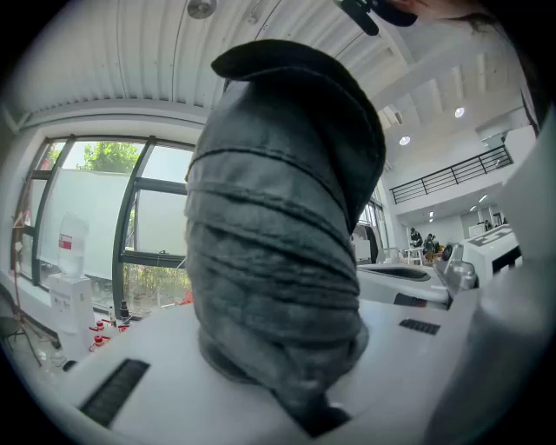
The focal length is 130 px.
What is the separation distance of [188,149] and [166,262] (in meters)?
1.51

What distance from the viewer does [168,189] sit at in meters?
1.27

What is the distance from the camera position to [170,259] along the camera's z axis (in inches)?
45.56

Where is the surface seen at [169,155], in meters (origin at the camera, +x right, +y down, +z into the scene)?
(-1.480, -0.910, 1.366)

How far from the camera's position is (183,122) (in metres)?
1.19

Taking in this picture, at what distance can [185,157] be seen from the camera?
147.9 centimetres

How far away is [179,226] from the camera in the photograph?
1353mm

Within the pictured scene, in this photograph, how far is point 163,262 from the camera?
1106 mm

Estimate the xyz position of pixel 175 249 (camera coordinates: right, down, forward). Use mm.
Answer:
(-1209, 320, 1297)

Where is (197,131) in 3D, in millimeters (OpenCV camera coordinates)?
(-1033, -1152, 1320)

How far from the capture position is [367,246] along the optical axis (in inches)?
69.79

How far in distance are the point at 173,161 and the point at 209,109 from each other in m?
0.84

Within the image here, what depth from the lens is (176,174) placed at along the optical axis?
1.39 metres

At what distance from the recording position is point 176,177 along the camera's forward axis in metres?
1.39
